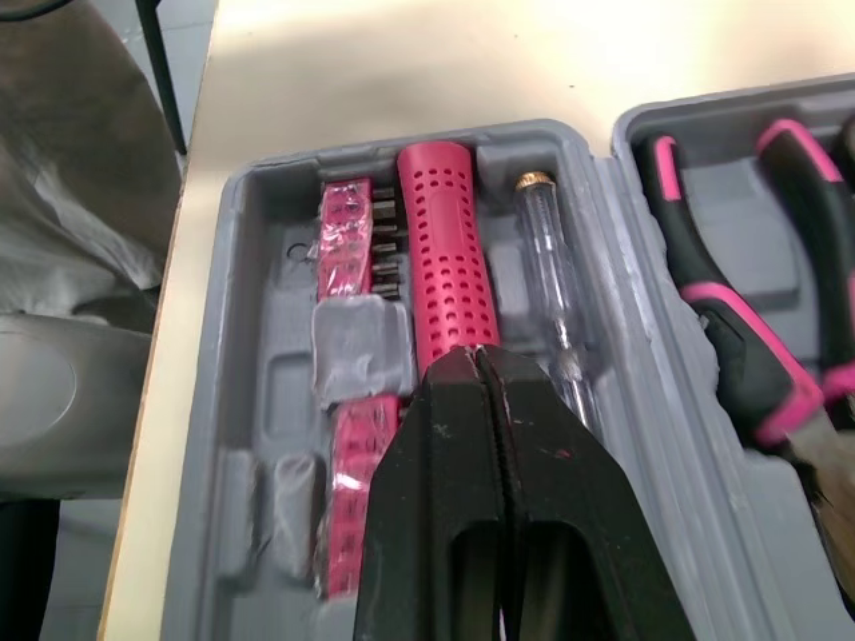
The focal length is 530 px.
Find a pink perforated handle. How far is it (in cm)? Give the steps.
Position in the image: (449, 253)
Edge pixels: (410, 260), (482, 253)
Apparent size = sqrt((482 - 410)^2 + (260 - 253)^2) = 72 px
Real size: about 2.1 cm
Distance from the camera = focal length * real size / apparent size = 530 * 2.1 / 72 = 15.5 cm
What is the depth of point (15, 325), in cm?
25.5
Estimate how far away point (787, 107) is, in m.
0.17
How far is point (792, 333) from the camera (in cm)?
14.1
